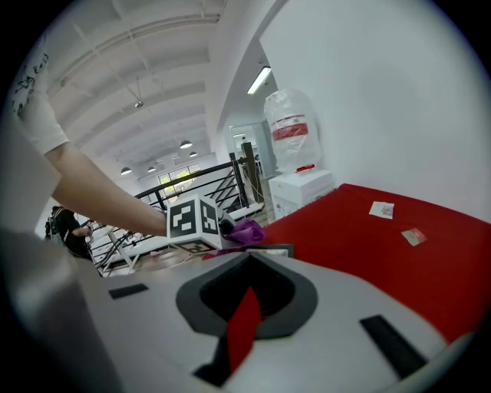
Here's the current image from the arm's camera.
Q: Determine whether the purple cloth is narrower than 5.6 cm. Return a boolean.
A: false
